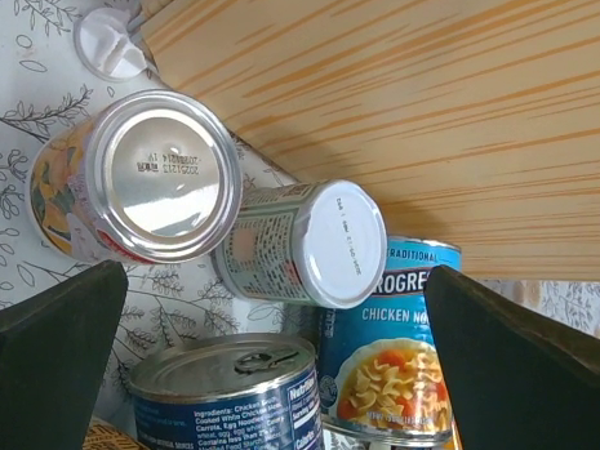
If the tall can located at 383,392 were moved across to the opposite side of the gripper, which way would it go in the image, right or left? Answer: left
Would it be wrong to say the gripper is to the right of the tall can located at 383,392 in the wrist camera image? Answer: yes
